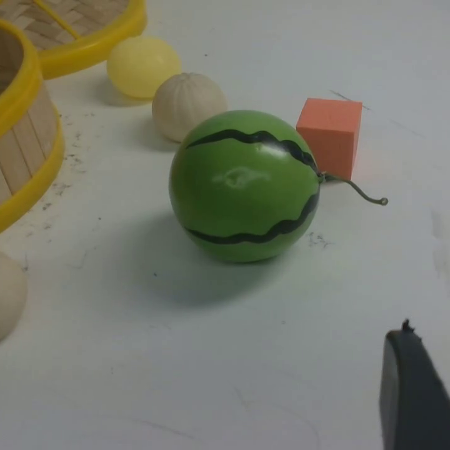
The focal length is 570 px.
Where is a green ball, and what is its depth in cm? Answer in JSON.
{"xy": [244, 185], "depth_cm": 24.8}
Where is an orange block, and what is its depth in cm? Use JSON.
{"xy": [327, 127], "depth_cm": 31.7}
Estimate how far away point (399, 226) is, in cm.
30.7
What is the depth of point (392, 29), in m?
0.478
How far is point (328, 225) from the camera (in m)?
0.313
